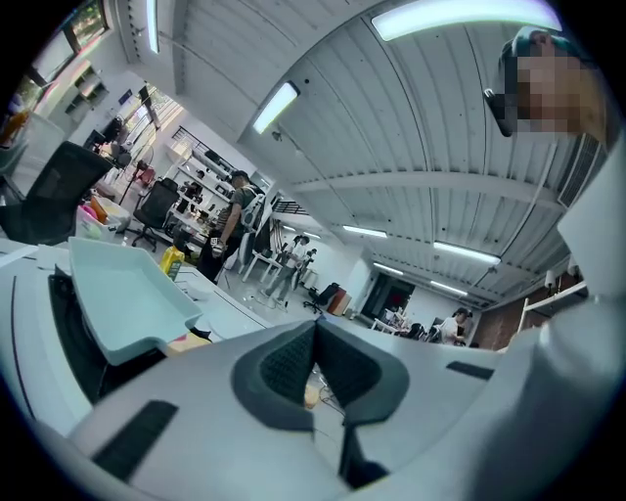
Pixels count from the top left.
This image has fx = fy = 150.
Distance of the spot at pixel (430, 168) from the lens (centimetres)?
147.0 centimetres
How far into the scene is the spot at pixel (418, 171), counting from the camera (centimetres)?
162.4 centimetres
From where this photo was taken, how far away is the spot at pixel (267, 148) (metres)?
2.839 metres
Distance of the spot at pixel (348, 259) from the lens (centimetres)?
466.2 centimetres
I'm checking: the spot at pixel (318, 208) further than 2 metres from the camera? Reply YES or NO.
YES
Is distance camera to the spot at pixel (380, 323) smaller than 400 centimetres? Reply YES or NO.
YES
